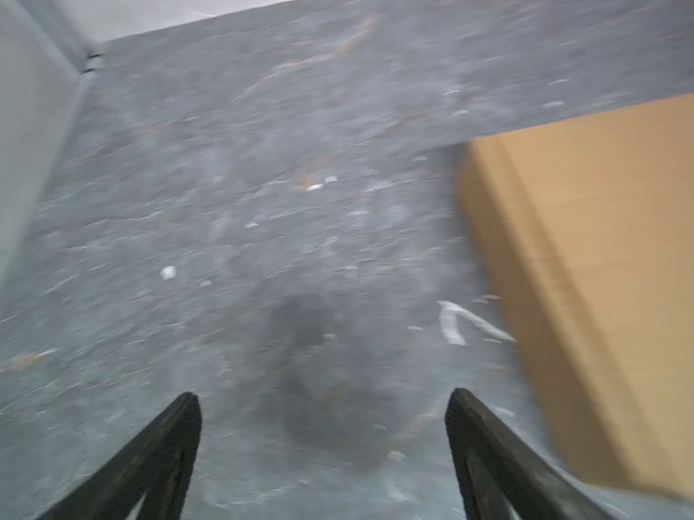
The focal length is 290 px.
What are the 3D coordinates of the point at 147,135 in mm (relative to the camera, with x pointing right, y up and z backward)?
(-203, 119, -275)

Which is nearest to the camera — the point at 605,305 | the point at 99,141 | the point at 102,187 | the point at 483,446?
the point at 483,446

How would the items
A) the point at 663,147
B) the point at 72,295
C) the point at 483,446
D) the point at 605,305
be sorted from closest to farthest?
1. the point at 483,446
2. the point at 605,305
3. the point at 663,147
4. the point at 72,295

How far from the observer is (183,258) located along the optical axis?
21.9 centimetres

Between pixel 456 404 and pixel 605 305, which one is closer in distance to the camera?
pixel 456 404

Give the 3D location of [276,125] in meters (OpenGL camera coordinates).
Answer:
(-0.067, 0.119, -0.265)

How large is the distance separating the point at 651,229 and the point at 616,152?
0.048m

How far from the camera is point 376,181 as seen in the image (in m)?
0.233

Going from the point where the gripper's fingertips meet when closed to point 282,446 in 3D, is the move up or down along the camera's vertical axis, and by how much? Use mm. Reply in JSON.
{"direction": "down", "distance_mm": 52}

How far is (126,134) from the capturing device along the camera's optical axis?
27.9 cm

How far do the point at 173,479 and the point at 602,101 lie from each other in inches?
13.84

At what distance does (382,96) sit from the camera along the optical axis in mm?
268

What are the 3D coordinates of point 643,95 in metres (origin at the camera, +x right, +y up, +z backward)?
(0.233, 0.122, -0.245)

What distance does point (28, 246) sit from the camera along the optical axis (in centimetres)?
23.5

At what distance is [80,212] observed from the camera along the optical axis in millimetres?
245

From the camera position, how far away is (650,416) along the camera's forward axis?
13.0 centimetres

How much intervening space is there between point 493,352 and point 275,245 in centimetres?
15.7

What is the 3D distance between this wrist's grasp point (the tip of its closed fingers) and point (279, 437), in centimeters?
9.4

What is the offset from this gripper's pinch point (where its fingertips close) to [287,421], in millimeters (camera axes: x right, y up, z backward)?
(-27, -42, -77)

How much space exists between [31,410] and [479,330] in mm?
297

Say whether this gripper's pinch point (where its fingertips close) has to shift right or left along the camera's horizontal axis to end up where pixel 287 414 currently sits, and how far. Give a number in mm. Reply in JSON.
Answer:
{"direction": "left", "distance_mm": 28}

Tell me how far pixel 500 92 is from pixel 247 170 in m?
0.229

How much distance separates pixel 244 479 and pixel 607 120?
291mm

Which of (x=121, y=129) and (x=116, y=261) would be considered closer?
(x=116, y=261)

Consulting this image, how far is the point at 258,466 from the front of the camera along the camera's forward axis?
0.543ft

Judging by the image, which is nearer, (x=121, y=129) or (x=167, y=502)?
(x=167, y=502)

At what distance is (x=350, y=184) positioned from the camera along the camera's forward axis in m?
0.233
